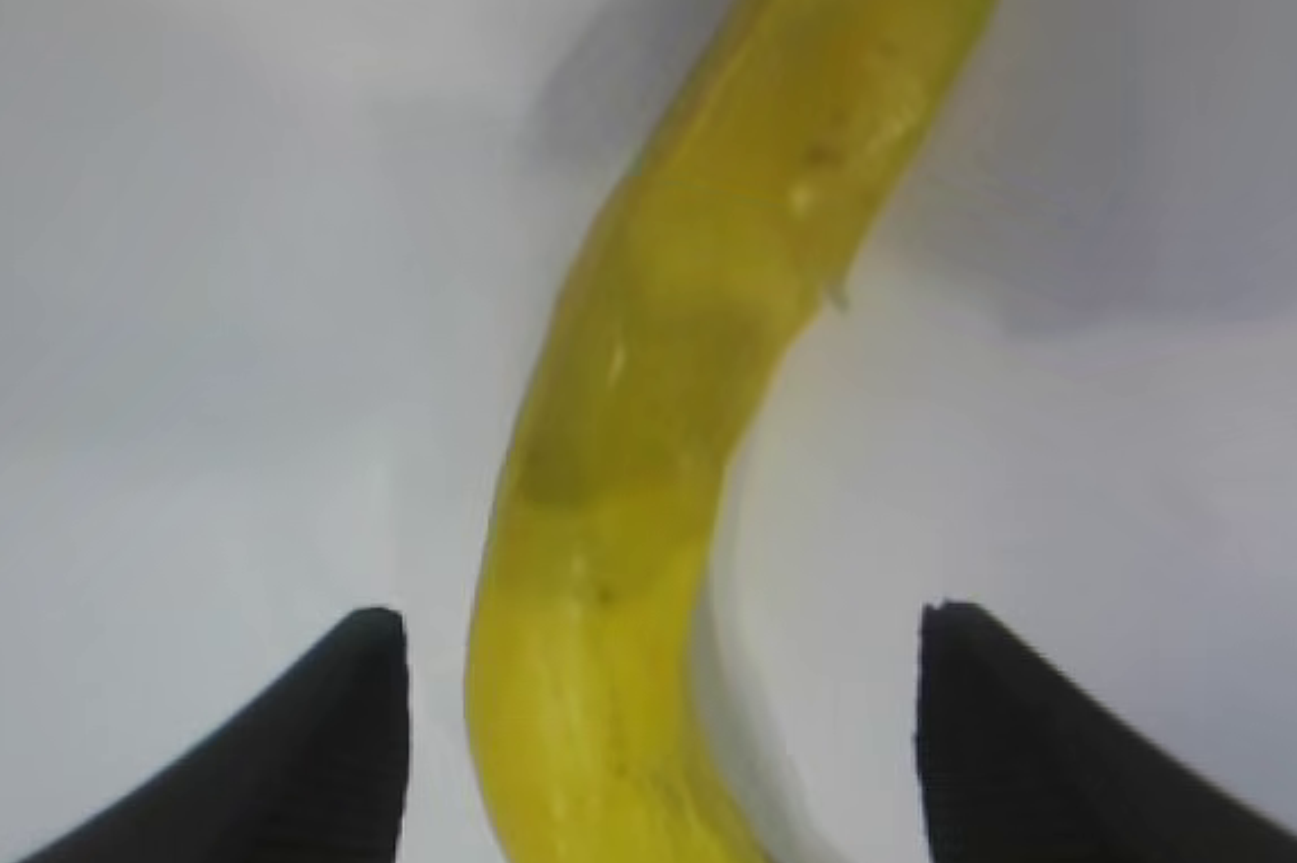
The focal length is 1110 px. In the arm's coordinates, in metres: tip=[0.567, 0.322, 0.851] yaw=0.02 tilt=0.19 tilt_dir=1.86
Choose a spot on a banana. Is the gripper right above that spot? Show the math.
Banana: at (740, 220)
Spot straight below the gripper: (673, 563)
Offset right in the picture ≈ 0.008 m
Offset up in the picture ≈ 0.049 m
Picture right, in the arm's axes = (cos(yaw), sin(yaw)) = (cos(0.02), sin(0.02)) = (1.000, 0.020)
Picture up, in the arm's axes = (-sin(yaw), cos(yaw)) = (-0.020, 1.000)
Move = offset right · picture right + offset up · picture up = 0.008 · (1.000, 0.020) + 0.049 · (-0.020, 1.000) = (0.007, 0.049) m
Target = tip + move = (0.567, 0.322) + (0.007, 0.049) = (0.574, 0.371) m
Length of the move = √(0.007² + 0.049²) = 0.049 m
Lined up (within 0.02 m)? 0.049 ≥ 0.02, so no
